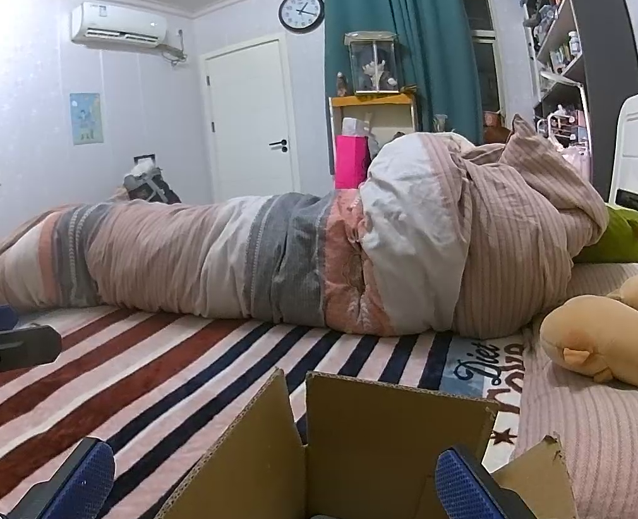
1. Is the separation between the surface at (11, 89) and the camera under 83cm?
Nope
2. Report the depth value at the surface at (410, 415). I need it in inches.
9.1in
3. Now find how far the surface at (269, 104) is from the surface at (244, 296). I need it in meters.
2.929m
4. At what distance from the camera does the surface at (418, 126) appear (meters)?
2.769m
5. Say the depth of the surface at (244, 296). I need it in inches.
28.8in
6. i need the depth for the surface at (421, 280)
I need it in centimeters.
61.2cm
